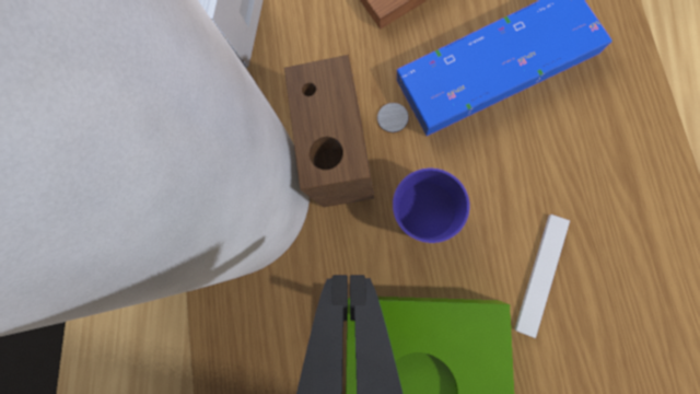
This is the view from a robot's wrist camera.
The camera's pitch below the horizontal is 79°.
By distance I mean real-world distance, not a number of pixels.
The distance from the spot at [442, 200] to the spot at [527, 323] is 9.5 centimetres.
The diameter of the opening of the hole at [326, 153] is 1.9 centimetres.
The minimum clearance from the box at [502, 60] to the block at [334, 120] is 3.4 centimetres.
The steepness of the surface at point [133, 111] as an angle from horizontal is 89°.
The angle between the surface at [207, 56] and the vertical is 1°.
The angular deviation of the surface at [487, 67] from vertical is 90°.
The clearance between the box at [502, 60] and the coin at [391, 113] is 0.4 centimetres.
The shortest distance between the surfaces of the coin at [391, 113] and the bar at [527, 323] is 11.6 centimetres.
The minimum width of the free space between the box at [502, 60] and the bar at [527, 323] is 8.6 centimetres.
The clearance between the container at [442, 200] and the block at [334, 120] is 1.4 centimetres.
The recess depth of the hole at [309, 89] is 0.8 centimetres.
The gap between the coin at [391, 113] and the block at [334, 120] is 1.2 centimetres.
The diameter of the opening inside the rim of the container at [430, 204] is 4.4 centimetres.
